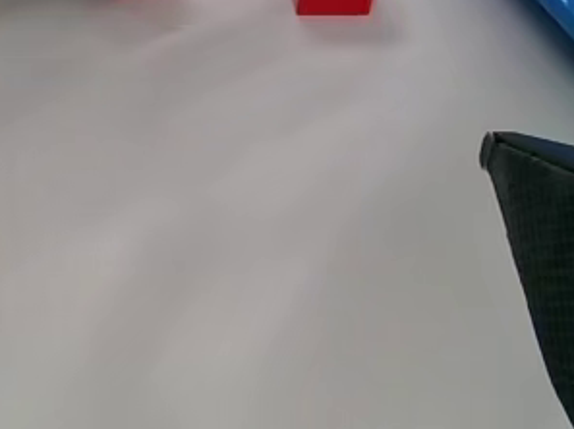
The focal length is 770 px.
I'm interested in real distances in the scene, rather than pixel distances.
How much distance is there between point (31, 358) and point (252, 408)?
0.184ft

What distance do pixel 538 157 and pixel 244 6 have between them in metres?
0.238

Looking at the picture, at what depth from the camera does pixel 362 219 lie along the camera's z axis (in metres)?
0.235

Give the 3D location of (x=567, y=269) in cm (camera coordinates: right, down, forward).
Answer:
(3.0, 0.6, 8.9)

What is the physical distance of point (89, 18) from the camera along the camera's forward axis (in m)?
0.298

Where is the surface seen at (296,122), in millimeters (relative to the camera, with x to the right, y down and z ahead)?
(3, -32, 265)

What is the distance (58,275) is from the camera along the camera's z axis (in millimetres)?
209

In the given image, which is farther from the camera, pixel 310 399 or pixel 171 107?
pixel 171 107

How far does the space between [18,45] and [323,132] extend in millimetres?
123

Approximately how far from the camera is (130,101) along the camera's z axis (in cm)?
26.4

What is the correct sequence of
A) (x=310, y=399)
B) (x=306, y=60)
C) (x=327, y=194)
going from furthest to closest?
(x=306, y=60) → (x=327, y=194) → (x=310, y=399)

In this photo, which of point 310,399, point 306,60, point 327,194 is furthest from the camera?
point 306,60

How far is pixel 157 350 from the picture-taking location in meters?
0.197

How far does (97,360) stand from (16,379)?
0.066 feet

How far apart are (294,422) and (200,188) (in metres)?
0.081

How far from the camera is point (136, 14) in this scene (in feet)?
0.991

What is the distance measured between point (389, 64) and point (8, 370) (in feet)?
0.582

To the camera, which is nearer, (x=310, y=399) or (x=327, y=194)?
(x=310, y=399)

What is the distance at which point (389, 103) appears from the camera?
0.903 ft

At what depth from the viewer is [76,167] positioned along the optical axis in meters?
0.239

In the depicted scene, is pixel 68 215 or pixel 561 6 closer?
pixel 68 215

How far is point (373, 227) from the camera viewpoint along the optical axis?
23.4cm

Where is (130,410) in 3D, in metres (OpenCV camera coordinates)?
(-0.038, 0.046, 0.185)
